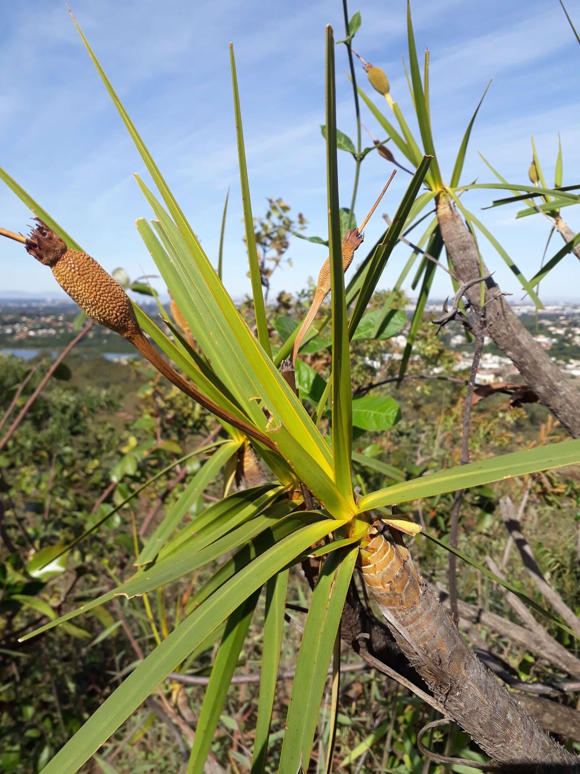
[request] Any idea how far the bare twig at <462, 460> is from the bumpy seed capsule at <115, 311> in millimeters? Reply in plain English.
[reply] Measured in 3D, the distance from the bare twig at <462, 460> to the bumpy seed capsule at <115, 311> is 197 millimeters.
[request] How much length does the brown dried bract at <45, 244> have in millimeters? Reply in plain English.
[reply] Along its longest axis, the brown dried bract at <45, 244> measures 17 millimeters.
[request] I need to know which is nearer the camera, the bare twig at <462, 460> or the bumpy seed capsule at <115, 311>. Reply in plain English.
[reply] Comparing the bare twig at <462, 460> with the bumpy seed capsule at <115, 311>, the nearer to the camera is the bumpy seed capsule.
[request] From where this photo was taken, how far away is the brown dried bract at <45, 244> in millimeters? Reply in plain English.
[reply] Seen from the camera, the brown dried bract at <45, 244> lies at a depth of 187 millimeters.
